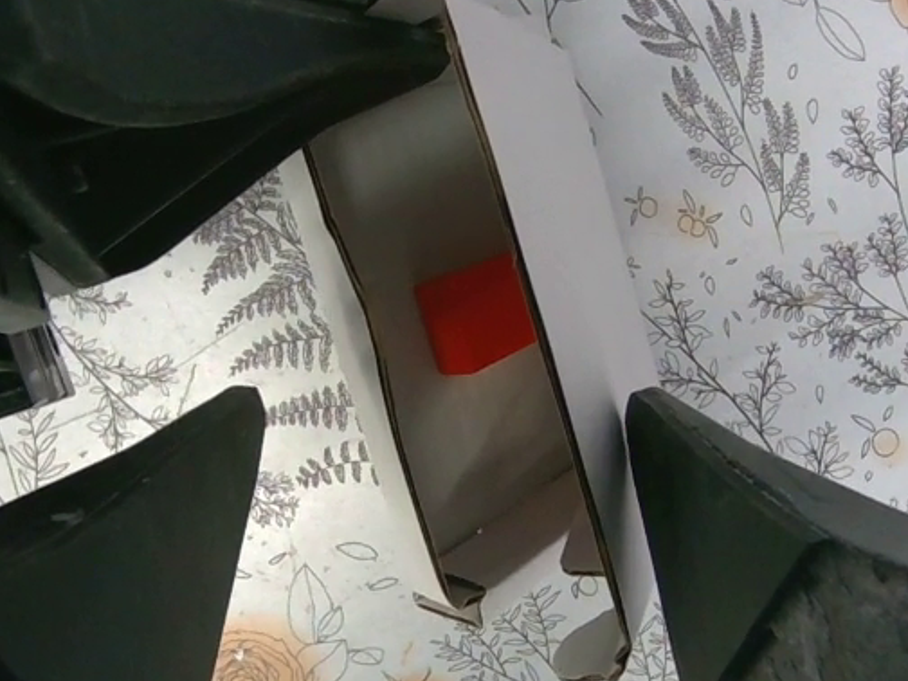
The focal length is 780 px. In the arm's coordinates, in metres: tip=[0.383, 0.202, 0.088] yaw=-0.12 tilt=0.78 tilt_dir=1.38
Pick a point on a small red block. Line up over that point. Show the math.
Small red block: at (474, 308)
Spot straight below the gripper: (434, 358)
Offset right in the image ≈ 0.011 m
Offset up in the image ≈ 0.012 m
Image right, in the arm's axes = (cos(yaw), sin(yaw)) = (cos(-0.12), sin(-0.12)) = (0.993, -0.120)
Image up, in the arm's axes = (-sin(yaw), cos(yaw)) = (0.120, 0.993)
Move = offset right × image right + offset up × image up = 0.011 × (0.993, -0.120) + 0.012 × (0.120, 0.993) = (0.012, 0.011) m
Goal = tip + move = (0.383, 0.202) + (0.012, 0.011) = (0.395, 0.213) m
Length of the move = √(0.012² + 0.011²) = 0.016 m
Already lined up (within 0.02 m)? 0.016 < 0.02, so yes
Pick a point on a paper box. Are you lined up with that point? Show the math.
Paper box: at (453, 181)
Spot straight below the gripper: (434, 358)
Offset right in the image ≈ 0.006 m
Offset up in the image ≈ 0.043 m
Image right, in the arm's axes = (cos(yaw), sin(yaw)) = (cos(-0.12), sin(-0.12)) = (0.993, -0.120)
Image up, in the arm's axes = (-sin(yaw), cos(yaw)) = (0.120, 0.993)
Move = offset right × image right + offset up × image up = 0.006 × (0.993, -0.120) + 0.043 × (0.120, 0.993) = (0.011, 0.042) m
Goal = tip + move = (0.383, 0.202) + (0.011, 0.042) = (0.394, 0.244) m
Length of the move = √(0.011² + 0.042²) = 0.043 m
Lined up (within 0.02 m)? 0.043 ≥ 0.02, so no
